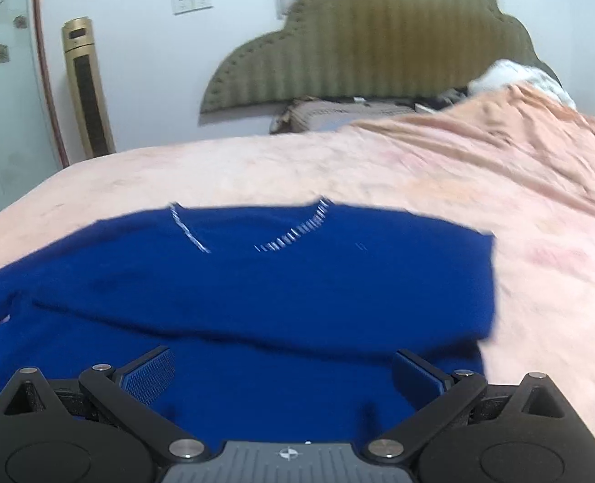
> 70 cm — is point (216, 101) closer than that to the camera?
Options: No | Yes
No
> How far back from the lens is point (132, 52)?
Options: 122 cm | 79 cm
122 cm
> what depth is point (320, 366) at
Options: 3 cm | 6 cm | 11 cm | 20 cm
20 cm
> How far does point (207, 288) lie from the point of view of this shot?
Options: 16 cm | 26 cm
26 cm
> Straight-line distance, point (289, 195) to point (216, 101)?
Options: 173 cm | 116 cm
116 cm
> What's the range from the camera to point (326, 89)?
Options: 30 cm | 65 cm | 311 cm | 142 cm
142 cm
